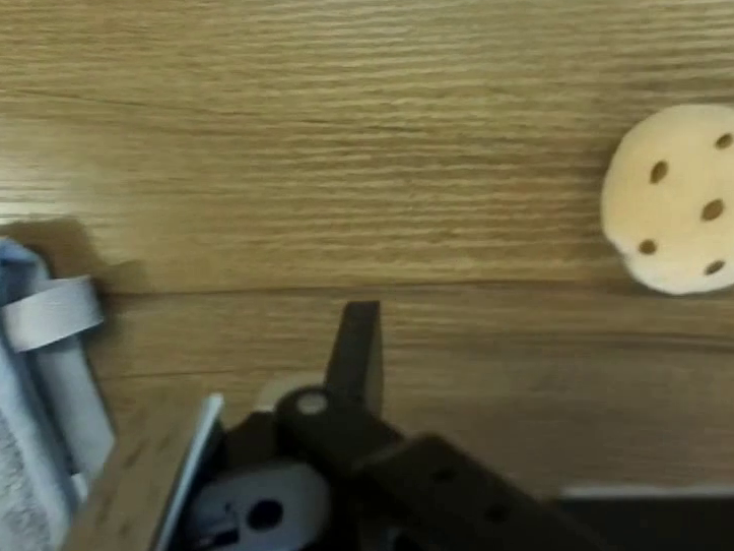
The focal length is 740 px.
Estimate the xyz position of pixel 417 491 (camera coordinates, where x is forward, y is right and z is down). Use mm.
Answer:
(88, 6, 25)

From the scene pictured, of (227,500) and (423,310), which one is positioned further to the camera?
(423,310)

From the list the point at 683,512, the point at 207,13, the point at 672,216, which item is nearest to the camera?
the point at 683,512

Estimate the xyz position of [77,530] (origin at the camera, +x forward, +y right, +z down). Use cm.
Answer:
(9.3, -3.3, 2.9)

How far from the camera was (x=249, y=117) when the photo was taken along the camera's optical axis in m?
0.25

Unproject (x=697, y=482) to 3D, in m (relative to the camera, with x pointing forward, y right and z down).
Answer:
(0.243, 0.112, 0.070)

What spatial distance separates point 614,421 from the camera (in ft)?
0.81

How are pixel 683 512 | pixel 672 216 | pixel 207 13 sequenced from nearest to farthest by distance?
pixel 683 512
pixel 672 216
pixel 207 13

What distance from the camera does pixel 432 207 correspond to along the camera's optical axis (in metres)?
0.24

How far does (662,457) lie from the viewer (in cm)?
24.5

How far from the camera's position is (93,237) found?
276 mm

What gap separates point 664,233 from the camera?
0.20 m

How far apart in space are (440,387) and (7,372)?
0.475 feet

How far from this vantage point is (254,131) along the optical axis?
9.90 inches

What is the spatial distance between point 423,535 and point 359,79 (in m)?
0.18

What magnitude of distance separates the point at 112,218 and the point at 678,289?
191mm

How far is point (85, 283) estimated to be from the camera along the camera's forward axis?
271mm

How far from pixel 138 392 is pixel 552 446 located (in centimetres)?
15.1

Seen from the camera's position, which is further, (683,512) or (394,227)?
(394,227)

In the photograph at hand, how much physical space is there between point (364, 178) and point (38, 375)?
137 millimetres

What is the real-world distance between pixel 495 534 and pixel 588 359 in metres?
0.17

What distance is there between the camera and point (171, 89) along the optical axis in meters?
0.26

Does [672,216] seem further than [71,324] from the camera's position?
No
